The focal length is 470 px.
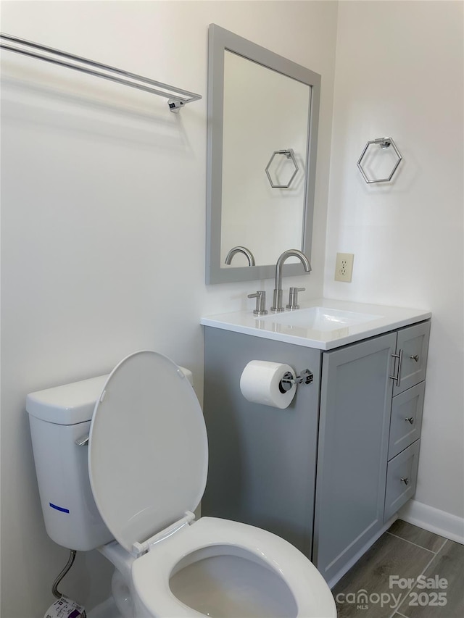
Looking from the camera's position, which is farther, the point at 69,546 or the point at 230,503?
the point at 230,503

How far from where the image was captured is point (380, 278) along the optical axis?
6.42 ft

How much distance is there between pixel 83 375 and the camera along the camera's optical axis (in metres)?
1.29

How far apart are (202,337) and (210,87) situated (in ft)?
2.69

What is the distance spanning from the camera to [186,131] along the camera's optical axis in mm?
1454

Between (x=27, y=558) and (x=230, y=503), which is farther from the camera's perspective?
(x=230, y=503)

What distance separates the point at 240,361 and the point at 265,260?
1.58 feet

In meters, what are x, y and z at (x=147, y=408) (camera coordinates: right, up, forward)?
(-0.21, -0.25, 1.18)

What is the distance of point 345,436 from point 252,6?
1.47 metres

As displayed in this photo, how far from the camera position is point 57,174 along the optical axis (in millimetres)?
1161

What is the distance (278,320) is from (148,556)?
89cm

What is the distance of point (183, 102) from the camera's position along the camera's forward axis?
4.42 ft

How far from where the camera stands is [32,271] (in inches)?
44.9

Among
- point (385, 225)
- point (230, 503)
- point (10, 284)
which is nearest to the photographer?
point (10, 284)

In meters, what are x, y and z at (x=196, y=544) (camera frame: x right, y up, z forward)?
(-0.09, -0.57, 1.13)

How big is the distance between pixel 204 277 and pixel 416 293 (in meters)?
0.87

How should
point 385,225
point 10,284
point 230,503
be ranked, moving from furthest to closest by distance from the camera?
point 385,225
point 230,503
point 10,284

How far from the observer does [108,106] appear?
1.24 m

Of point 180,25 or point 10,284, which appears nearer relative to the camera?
point 10,284

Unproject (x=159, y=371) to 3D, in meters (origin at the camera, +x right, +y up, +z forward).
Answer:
(-0.19, -0.16, 1.21)

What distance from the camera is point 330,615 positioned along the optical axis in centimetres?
92

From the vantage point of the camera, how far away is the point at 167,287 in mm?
1474

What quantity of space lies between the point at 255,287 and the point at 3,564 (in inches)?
45.7
